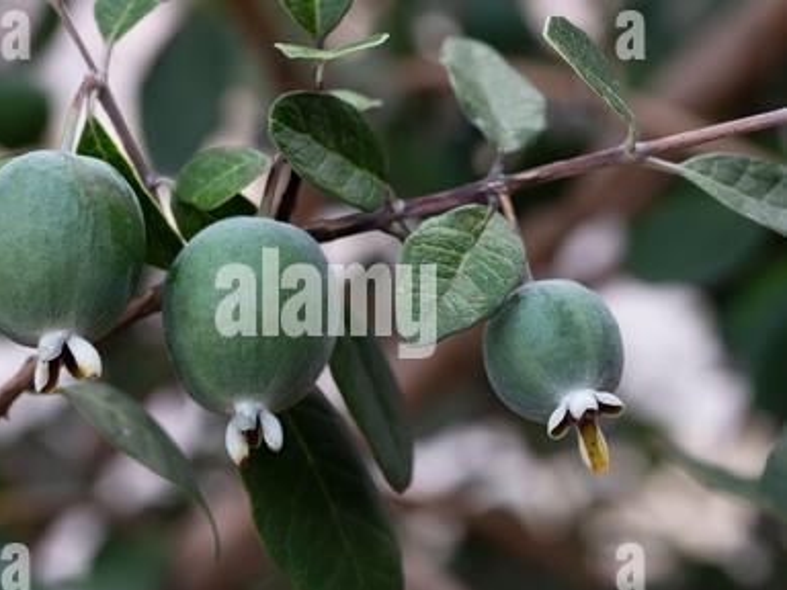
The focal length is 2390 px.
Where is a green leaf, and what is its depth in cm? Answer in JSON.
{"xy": [324, 515], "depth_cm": 56.2}
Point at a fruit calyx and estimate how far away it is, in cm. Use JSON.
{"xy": [587, 425], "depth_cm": 47.9}
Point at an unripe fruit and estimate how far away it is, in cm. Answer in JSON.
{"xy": [261, 339], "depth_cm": 45.8}
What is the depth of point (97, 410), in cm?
56.9
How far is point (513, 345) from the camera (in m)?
0.48
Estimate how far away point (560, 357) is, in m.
0.47
